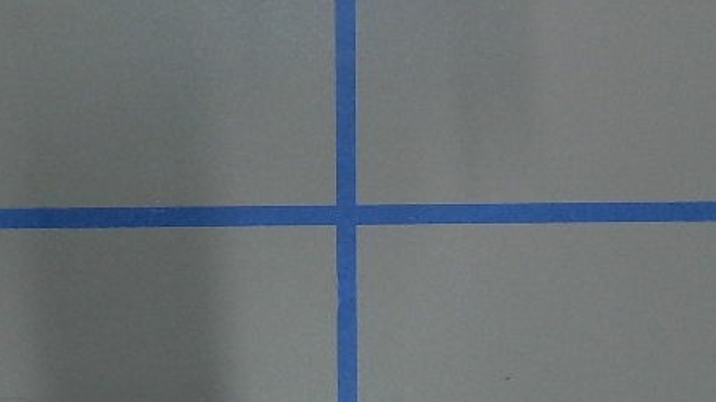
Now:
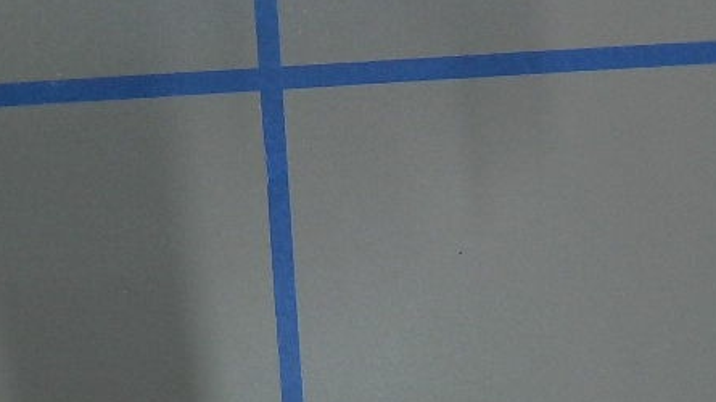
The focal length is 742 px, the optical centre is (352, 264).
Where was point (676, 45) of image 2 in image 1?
[707, 202]
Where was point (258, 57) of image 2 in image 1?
[336, 195]
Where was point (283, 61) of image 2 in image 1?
[359, 201]
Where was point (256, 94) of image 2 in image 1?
[332, 227]
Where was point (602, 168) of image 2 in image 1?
[638, 306]
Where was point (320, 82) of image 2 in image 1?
[390, 220]
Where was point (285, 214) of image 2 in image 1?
[352, 335]
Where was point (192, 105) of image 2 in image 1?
[274, 234]
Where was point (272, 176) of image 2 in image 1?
[342, 300]
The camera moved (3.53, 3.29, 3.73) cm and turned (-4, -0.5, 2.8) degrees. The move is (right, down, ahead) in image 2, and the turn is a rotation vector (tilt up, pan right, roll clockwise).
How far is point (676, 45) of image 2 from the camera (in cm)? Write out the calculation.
Match in image 1: (707, 202)
Lens distortion: small
Without the rotation = (707, 202) rotated by (4, 0.5, -2.8) degrees = (714, 131)
Shift in y = 131 - 45 = 86 px
Pixels from centre = 131 - 264 = -133 px
Depth = (focal length · move down - pixels from centre · move ahead) / shift = (742 · 3.29 - (-133) · 3.73) / 86 = (2441.18 - (-496.09)) / 86 = 2937.27 / 86 = 34.2 cm
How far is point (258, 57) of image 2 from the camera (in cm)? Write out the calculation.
Match in image 1: (336, 195)
Lens distortion: small
Without the rotation = (336, 195) rotated by (4, 0.5, -2.8) degrees = (338, 143)
Shift in y = 143 - 57 = 86 px
Pixels from centre = 143 - 264 = -121 px
Depth = (focal length · move down - pixels from centre · move ahead) / shift = (742 · 3.29 - (-121) · 3.73) / 86 = (2441.18 - (-451.33)) / 86 = 2892.51 / 86 = 33.6 cm
